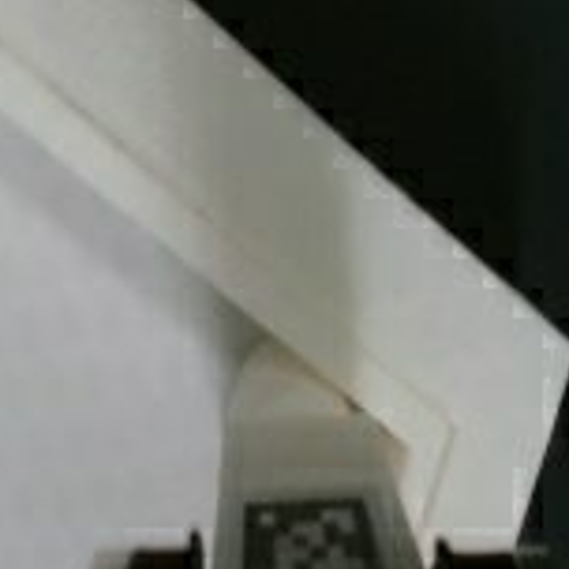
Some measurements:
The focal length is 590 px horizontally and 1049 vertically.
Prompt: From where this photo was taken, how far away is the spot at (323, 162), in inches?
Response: Depth: 4.8 inches.

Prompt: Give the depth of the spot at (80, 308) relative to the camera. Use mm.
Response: It's about 147 millimeters away.

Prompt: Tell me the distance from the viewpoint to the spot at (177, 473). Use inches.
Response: 6.1 inches, roughly.

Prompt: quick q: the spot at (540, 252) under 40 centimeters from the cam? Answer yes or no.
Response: yes

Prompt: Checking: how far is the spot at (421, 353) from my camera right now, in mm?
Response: Maybe 128 millimeters.

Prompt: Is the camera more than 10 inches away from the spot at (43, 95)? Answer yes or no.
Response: no

